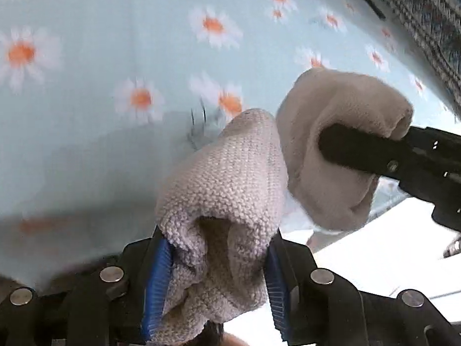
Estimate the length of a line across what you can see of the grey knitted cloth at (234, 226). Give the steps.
True size ≈ 3.9 cm
Edge pixels: (159, 225), (277, 228)
Size in the image = sqrt((277 - 159)^2 + (228 - 225)^2) = 118 px
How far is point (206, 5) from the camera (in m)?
0.313
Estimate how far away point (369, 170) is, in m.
0.129
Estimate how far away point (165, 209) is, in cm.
9.6
